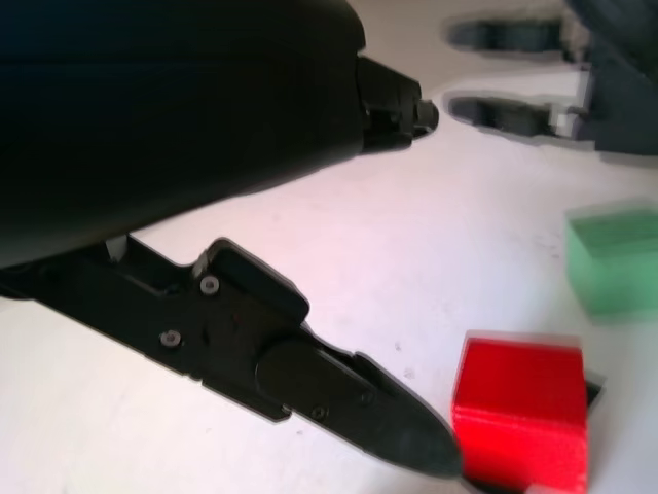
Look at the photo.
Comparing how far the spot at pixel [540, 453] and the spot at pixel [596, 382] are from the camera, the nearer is the spot at pixel [540, 453].
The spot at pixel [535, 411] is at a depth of 164 millimeters.
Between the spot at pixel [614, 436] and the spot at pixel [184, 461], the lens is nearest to the spot at pixel [614, 436].
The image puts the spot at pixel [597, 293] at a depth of 239 millimeters.
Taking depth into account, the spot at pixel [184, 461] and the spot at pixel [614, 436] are 236 millimeters apart.
